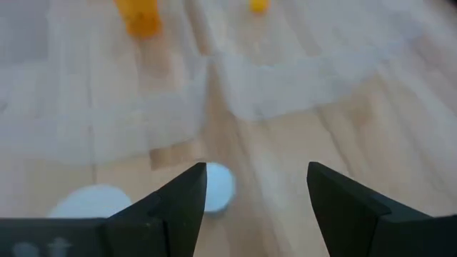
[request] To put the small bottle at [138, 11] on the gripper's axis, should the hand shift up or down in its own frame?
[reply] up
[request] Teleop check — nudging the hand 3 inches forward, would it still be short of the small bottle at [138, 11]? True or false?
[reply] true
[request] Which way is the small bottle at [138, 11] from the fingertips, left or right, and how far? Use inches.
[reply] left by 3.9
